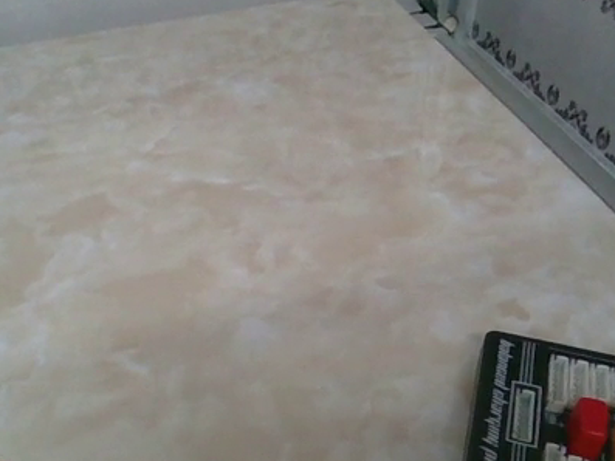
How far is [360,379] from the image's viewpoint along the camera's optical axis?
0.232 meters

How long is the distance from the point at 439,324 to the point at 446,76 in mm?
211

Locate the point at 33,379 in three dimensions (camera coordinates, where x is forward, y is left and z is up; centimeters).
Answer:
(23.9, 10.8, -5.9)

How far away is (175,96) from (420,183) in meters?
0.174

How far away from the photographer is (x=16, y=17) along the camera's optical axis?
465mm

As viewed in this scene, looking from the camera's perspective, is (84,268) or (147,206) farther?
(147,206)

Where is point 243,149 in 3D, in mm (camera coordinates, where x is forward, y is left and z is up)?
(351, 36, 46)

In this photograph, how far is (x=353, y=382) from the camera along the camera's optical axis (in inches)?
9.13

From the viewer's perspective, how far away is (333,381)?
233 millimetres

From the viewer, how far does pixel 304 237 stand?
0.294m

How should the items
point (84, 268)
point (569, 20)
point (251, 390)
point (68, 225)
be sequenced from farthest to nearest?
1. point (569, 20)
2. point (68, 225)
3. point (84, 268)
4. point (251, 390)

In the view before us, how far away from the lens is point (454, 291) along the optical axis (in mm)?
265

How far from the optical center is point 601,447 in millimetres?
186

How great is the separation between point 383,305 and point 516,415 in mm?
78

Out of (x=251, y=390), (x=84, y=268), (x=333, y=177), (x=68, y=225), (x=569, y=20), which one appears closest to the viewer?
(x=251, y=390)

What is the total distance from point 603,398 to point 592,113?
26.7 centimetres

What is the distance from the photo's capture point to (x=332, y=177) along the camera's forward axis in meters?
0.329

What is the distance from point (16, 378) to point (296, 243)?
5.21 inches

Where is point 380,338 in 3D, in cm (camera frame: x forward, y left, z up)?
(24.7, -3.0, -4.4)

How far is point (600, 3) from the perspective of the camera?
0.387 m

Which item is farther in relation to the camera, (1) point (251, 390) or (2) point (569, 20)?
(2) point (569, 20)

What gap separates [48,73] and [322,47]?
0.191 meters

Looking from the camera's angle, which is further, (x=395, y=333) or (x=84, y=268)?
(x=84, y=268)
